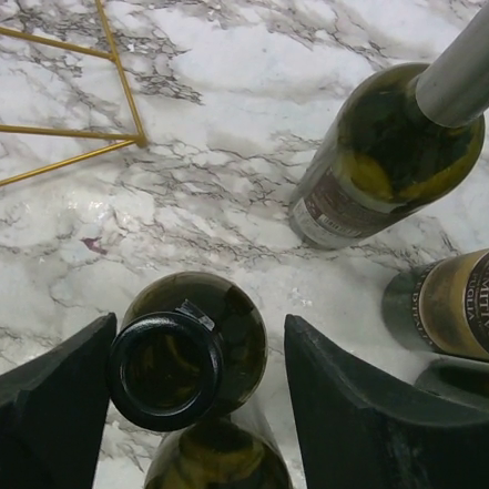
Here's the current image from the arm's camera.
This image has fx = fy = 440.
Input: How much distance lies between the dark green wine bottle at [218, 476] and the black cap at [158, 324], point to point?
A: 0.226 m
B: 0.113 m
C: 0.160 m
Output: B
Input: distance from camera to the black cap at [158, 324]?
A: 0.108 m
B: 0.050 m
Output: A
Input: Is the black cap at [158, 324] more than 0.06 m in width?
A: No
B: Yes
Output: A
